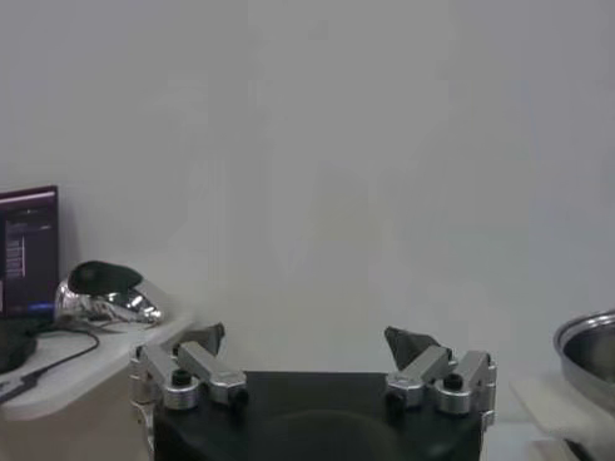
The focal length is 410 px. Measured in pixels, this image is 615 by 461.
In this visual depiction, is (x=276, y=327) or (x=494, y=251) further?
(x=276, y=327)

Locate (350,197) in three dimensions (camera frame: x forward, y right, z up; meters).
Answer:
(0.665, 0.067, 0.053)

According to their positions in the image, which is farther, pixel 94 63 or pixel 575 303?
pixel 94 63

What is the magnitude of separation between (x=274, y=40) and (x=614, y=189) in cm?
55.7

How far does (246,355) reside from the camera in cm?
70.9

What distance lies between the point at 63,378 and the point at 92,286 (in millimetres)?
236

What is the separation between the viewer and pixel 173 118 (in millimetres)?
711

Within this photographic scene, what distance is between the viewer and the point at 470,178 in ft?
2.078

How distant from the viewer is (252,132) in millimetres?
687

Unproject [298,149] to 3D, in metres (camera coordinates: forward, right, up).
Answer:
(0.675, -0.015, 0.132)

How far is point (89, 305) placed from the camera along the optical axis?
0.654 m

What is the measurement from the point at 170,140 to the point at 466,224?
1.673ft

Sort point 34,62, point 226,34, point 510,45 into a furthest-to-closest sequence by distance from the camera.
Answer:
point 34,62 > point 226,34 > point 510,45

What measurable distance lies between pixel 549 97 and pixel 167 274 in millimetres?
671

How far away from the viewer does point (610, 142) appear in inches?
23.52

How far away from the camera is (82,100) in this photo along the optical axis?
0.740 meters

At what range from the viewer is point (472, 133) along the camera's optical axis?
63.0 centimetres

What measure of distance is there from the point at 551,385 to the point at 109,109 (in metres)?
0.764

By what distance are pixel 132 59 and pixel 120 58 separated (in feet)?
0.076

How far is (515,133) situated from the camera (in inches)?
24.39

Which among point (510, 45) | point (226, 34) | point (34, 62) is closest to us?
point (510, 45)

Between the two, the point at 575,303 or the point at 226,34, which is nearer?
the point at 575,303

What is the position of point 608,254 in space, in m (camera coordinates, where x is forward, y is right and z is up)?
(0.605, 0.431, -0.035)
